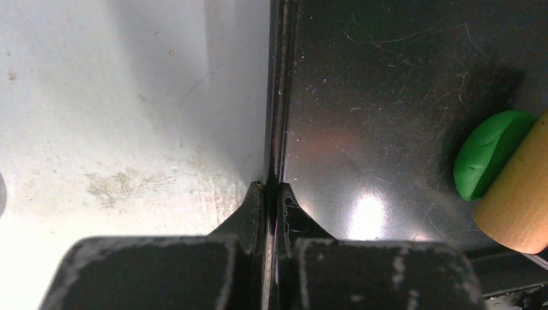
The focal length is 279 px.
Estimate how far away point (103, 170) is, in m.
0.128
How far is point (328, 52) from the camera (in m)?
0.126
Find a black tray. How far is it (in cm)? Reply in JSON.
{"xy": [388, 77], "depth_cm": 14.0}
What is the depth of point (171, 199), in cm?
14.4
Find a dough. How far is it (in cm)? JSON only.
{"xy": [487, 152], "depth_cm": 16.3}
